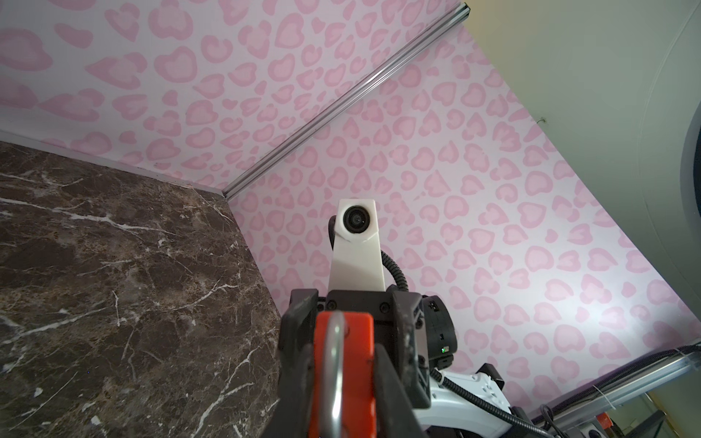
**Question:** What's the camera depth reading for the point at (517, 175)?
(1) 147 cm (2) 72 cm
**Answer:** 2

**Question:** Between the point at (472, 183) and the point at (282, 211), which is further from where the shot was taken?
(1) the point at (472, 183) (2) the point at (282, 211)
**Answer:** 2

**Question:** Given the point at (410, 300) and the point at (494, 126), return the one closer to the camera.
(1) the point at (494, 126) (2) the point at (410, 300)
**Answer:** 2

**Question:** distance from camera to the point at (296, 130)?
(1) 319 cm (2) 629 cm (3) 82 cm (4) 162 cm
**Answer:** 3

**Question:** How far away does the point at (621, 274) sit from the point where this was shot?
(1) 124 cm (2) 34 cm (3) 65 cm (4) 236 cm
**Answer:** 3

